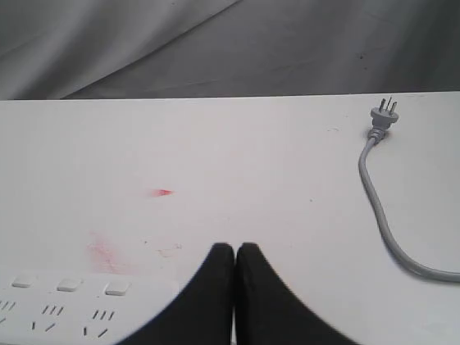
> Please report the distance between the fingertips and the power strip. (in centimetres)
23.7
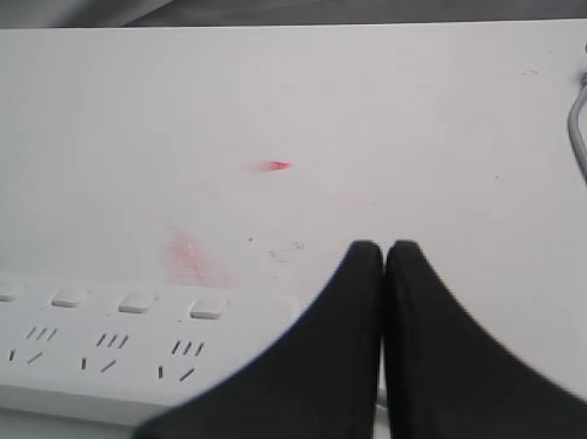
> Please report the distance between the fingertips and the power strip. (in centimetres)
23.7
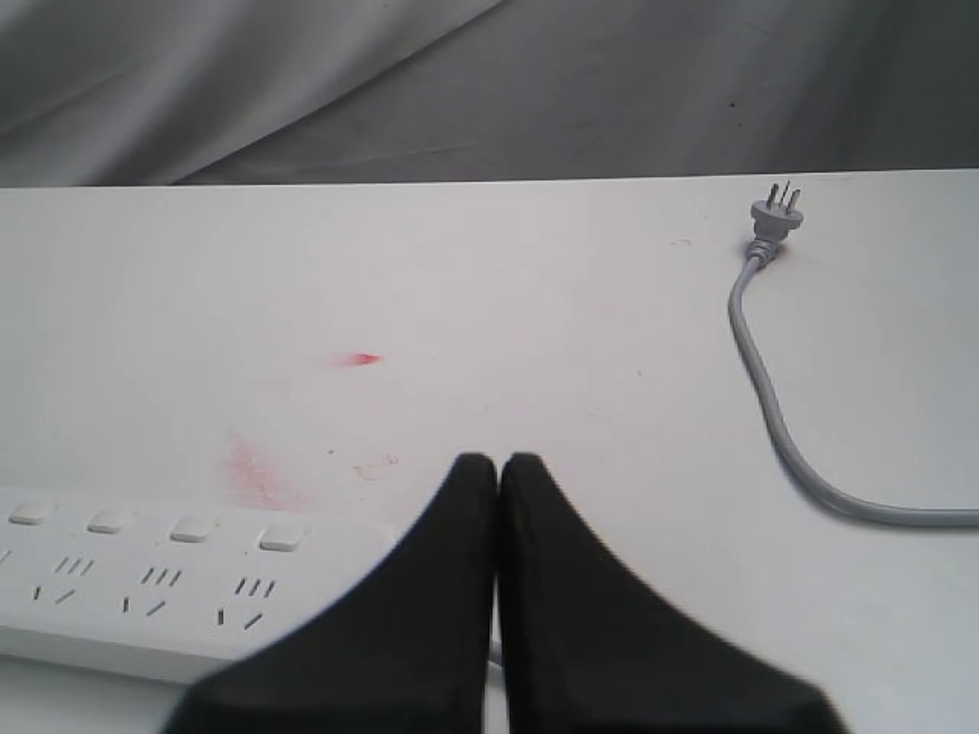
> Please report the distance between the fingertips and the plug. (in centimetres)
44.6
